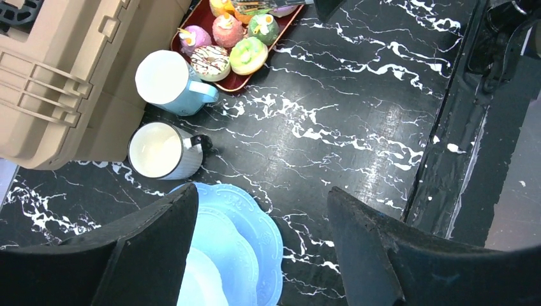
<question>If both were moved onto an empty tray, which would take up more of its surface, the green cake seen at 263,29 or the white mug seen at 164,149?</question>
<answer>The white mug</answer>
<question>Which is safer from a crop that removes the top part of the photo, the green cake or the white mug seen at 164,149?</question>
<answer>The white mug</answer>
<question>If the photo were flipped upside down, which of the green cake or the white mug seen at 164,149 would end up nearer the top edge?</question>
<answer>The white mug</answer>
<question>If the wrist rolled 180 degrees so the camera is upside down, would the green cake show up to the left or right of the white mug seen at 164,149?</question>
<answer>Left</answer>
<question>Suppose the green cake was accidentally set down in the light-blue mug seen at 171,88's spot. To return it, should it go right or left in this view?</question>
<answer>Right</answer>
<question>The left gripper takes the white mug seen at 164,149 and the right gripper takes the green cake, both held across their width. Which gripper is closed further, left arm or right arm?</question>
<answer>Right arm</answer>
